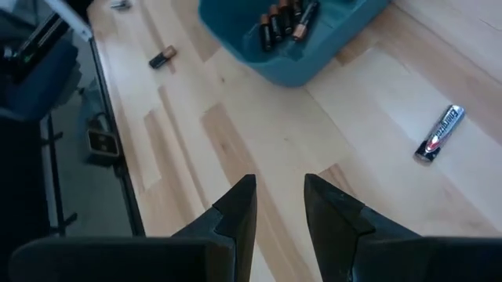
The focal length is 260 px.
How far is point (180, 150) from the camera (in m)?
0.34
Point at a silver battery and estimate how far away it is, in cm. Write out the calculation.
Position in the image: (439, 133)
Opposite edges: (420, 161), (459, 106)
Size in pixels = √((459 - 420)² + (161 - 106)²) = 67 px
Real size ≈ 5.3 cm
Depth = focal length · real size / size in pixels = 260 · 5.3 / 67 = 20.6 cm
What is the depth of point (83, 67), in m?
0.53
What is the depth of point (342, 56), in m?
0.27
